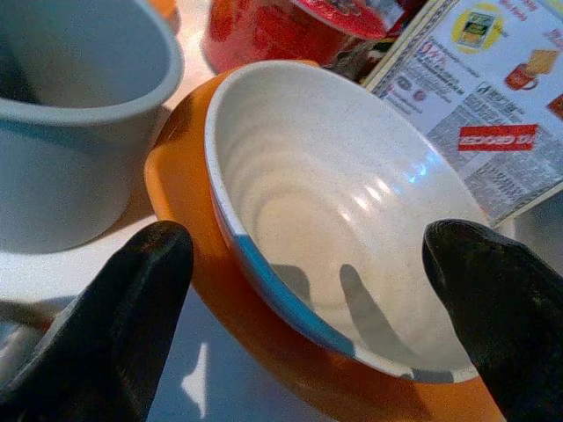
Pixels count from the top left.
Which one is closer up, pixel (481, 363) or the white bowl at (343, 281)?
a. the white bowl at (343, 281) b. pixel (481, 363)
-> b. pixel (481, 363)
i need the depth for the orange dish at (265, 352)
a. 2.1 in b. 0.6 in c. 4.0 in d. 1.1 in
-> c. 4.0 in
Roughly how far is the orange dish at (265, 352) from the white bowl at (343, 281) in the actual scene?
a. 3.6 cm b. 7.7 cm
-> b. 7.7 cm
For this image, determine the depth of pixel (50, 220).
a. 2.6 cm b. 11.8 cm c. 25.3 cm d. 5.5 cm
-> b. 11.8 cm
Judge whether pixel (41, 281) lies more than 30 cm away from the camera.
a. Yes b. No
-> b. No
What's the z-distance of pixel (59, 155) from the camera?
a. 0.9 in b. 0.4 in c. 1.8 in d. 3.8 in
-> d. 3.8 in
